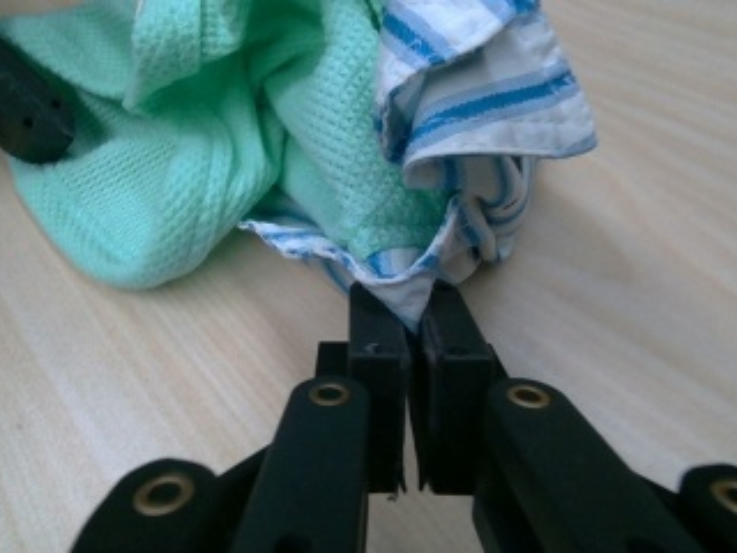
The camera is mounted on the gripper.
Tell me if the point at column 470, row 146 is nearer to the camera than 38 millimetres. No
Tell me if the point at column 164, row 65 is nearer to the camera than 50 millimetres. No
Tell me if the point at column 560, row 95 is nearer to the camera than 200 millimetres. Yes
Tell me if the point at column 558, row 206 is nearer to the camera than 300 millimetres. Yes
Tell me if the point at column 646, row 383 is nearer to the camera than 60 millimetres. No
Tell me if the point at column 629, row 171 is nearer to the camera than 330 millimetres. Yes
